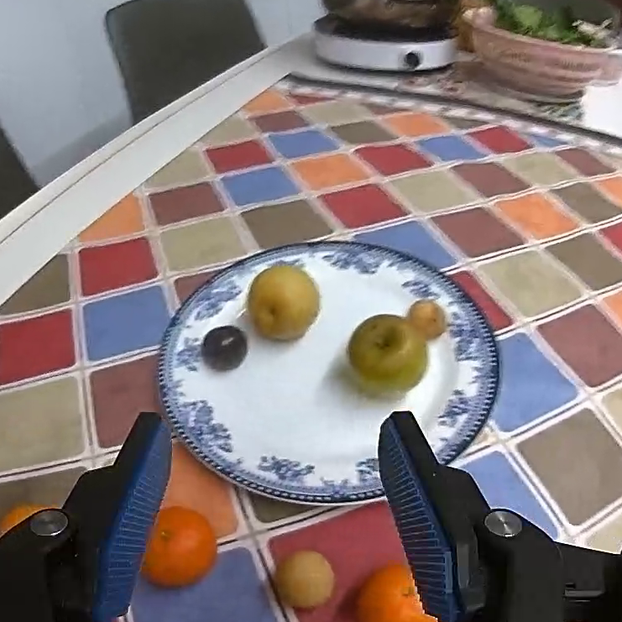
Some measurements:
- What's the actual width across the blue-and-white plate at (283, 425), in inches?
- 8.3 inches.
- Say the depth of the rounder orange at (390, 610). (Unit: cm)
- 18.5 centimeters.
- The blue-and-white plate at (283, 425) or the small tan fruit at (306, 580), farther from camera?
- The blue-and-white plate.
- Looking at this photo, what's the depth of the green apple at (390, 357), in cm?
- 28.2 centimeters.
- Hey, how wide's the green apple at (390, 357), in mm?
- 46 millimeters.
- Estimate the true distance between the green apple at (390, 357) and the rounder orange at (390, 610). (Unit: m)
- 0.139 meters.
